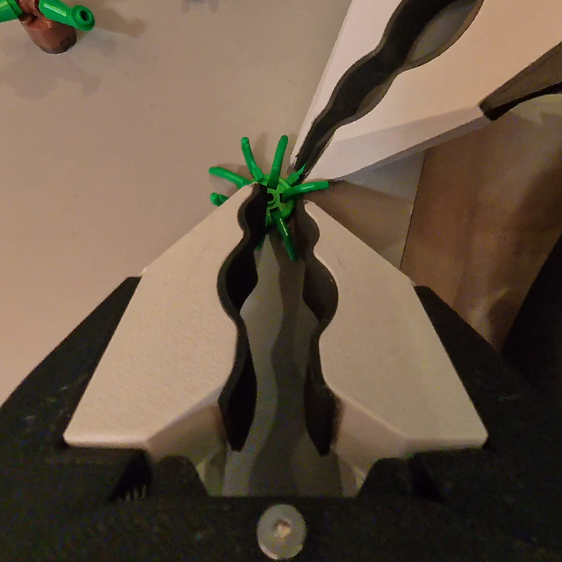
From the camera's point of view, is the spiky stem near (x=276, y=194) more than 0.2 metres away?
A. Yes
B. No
B
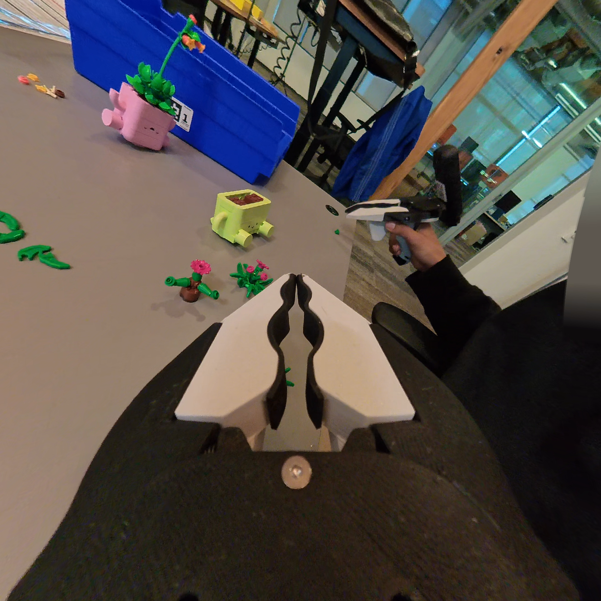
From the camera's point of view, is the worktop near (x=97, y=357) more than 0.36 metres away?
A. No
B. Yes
A
